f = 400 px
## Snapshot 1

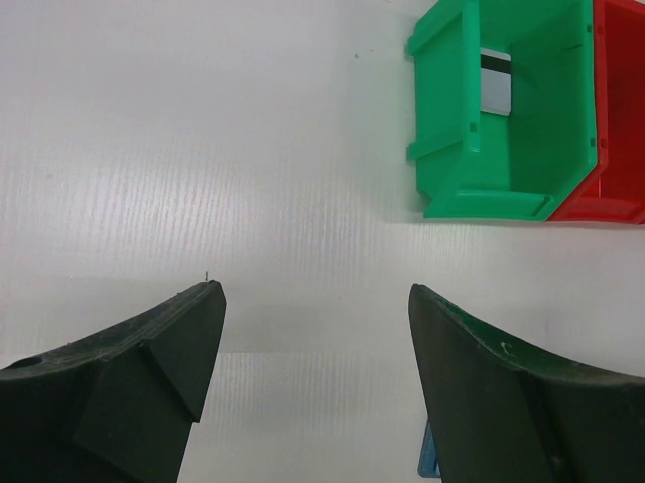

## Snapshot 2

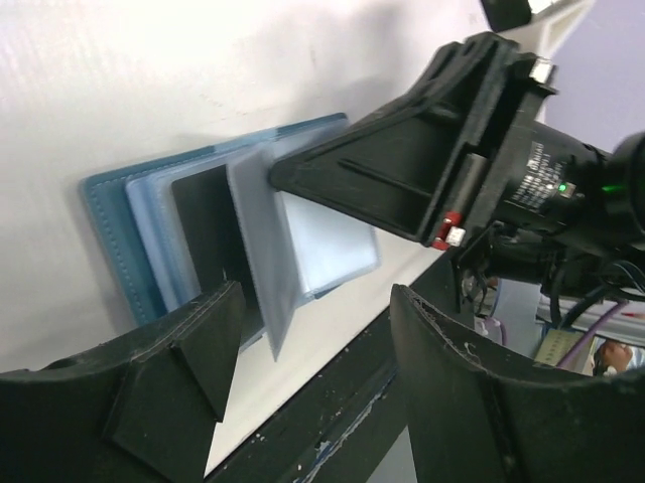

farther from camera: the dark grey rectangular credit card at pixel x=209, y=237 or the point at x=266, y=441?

the point at x=266, y=441

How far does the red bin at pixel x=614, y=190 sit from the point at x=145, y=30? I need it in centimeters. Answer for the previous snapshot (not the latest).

about 43.6 centimeters

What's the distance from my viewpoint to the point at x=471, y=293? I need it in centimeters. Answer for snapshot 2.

about 44.7 centimeters

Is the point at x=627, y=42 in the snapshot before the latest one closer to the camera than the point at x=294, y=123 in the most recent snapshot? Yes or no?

no

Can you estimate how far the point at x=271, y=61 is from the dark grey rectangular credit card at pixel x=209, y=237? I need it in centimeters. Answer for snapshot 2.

about 9.7 centimeters

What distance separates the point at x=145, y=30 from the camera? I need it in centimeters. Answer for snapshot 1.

about 26.5 centimeters

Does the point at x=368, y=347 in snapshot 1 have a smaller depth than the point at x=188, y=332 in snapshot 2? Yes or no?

no

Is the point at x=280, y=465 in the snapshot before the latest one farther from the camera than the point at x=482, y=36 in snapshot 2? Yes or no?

yes

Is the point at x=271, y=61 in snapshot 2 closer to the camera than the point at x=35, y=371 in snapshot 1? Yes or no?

no

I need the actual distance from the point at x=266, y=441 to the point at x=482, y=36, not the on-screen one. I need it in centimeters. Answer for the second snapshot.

about 24.5 centimeters

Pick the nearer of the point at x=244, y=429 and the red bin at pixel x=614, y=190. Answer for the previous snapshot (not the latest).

the point at x=244, y=429

